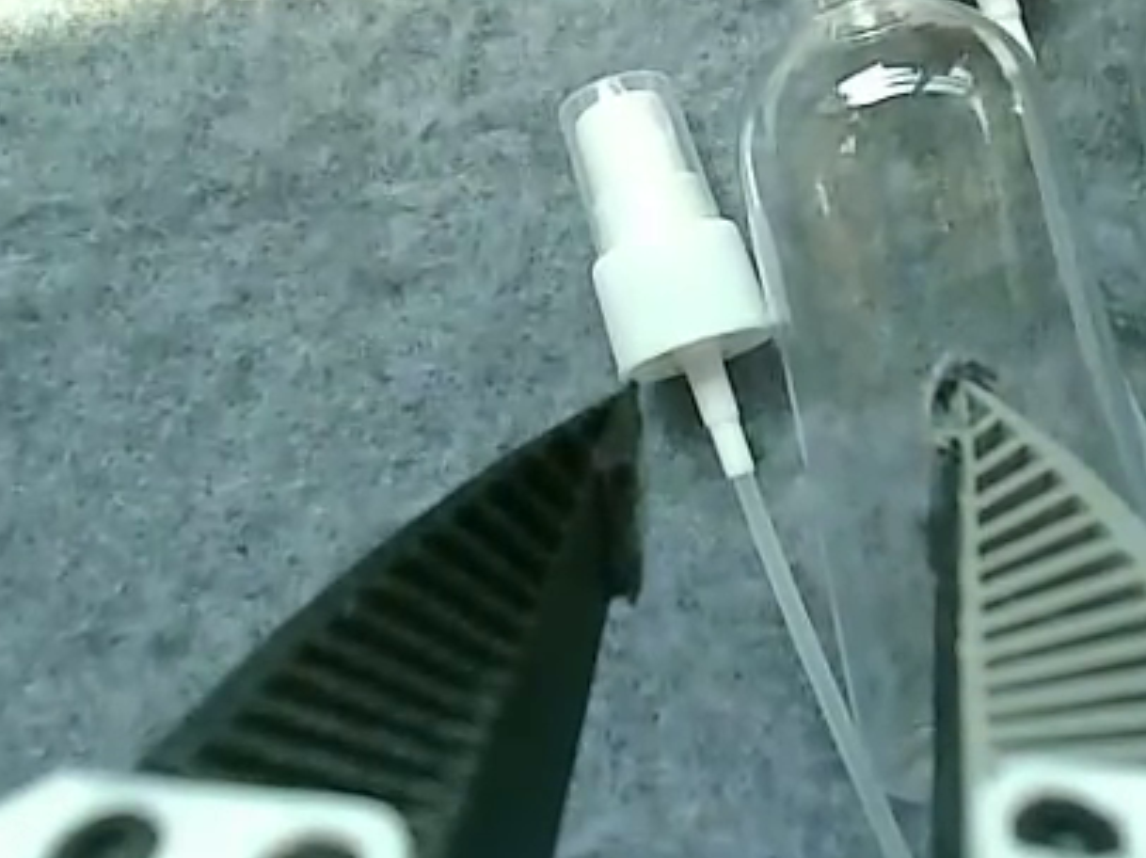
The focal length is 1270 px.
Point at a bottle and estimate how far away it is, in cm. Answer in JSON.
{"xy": [851, 111], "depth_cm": 15.9}
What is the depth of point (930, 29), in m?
0.165
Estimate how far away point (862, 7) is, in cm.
16.6
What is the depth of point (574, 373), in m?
0.188
